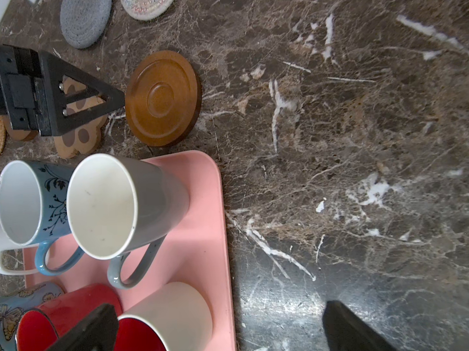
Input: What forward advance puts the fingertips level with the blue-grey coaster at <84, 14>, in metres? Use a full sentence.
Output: Depth-wise, along the approach, the blue-grey coaster at <84, 14> lies in front of the fingers by 0.340 m.
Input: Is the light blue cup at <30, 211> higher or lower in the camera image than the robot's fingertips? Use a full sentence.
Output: The light blue cup at <30, 211> is higher in the camera image.
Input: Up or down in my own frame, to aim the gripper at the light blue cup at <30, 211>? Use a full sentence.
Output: In the gripper frame, the vertical direction toward the light blue cup at <30, 211> is down.
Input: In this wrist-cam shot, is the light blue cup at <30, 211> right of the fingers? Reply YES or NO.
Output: NO
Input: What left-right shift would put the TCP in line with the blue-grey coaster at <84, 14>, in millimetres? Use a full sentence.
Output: In the left-right direction, the blue-grey coaster at <84, 14> is displaced from the claw by 198 mm left.
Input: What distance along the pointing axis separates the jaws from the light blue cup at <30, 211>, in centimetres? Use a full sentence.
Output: To be level with the light blue cup at <30, 211>, the gripper must still advance 15.6 cm.
